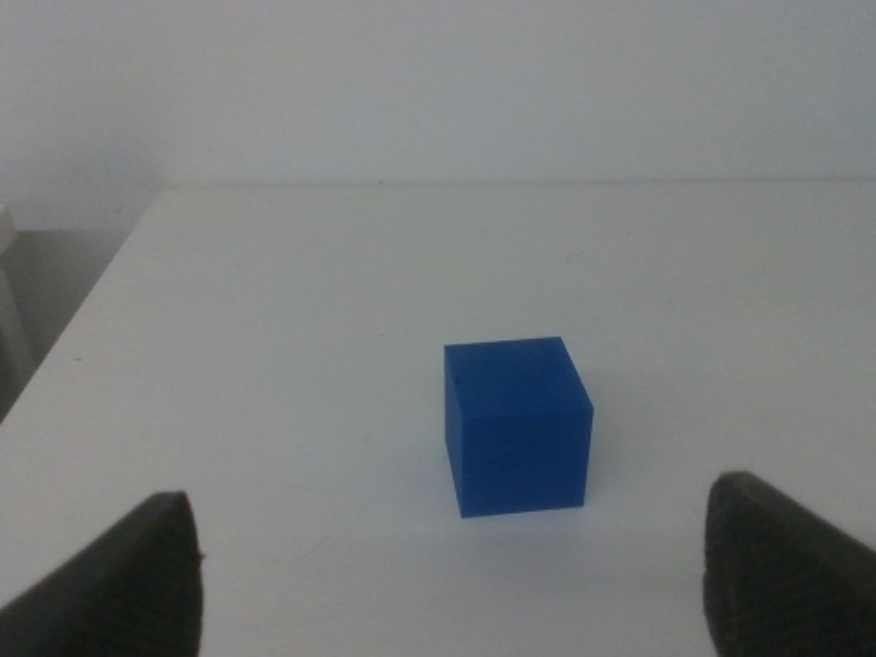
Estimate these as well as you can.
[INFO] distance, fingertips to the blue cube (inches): 8
